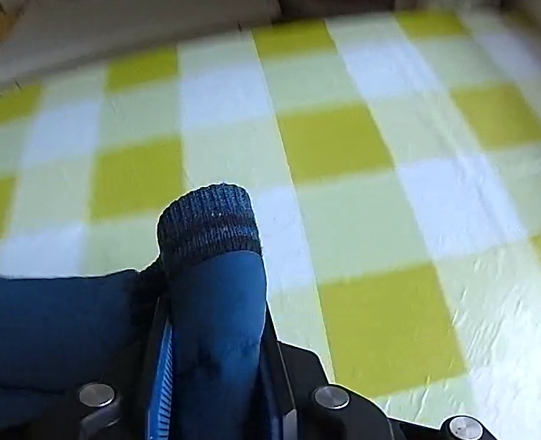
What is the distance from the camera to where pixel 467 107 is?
25.7cm

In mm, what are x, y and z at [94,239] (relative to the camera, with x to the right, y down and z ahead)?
(-94, 11, 223)

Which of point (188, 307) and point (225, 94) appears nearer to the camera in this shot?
point (188, 307)

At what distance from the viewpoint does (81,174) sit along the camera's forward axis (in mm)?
250

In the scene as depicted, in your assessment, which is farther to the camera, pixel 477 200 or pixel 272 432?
pixel 477 200

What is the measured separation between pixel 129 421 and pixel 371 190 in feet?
0.58

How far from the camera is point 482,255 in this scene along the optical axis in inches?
7.82

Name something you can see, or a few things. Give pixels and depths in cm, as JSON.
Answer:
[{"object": "checked sheet", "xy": [418, 196], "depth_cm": 22.0}]

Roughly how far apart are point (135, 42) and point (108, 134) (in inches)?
16.27

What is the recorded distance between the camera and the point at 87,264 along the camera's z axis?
0.21 meters

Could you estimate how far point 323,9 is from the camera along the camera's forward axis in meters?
0.65

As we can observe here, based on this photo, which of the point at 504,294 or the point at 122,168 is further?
the point at 122,168

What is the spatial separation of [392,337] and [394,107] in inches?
5.68

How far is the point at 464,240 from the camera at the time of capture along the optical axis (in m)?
0.20

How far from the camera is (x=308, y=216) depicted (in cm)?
21.8

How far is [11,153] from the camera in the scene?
265 mm

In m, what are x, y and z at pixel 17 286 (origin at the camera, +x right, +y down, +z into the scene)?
(-0.110, 0.030, 0.169)

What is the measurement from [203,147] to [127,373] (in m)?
0.18
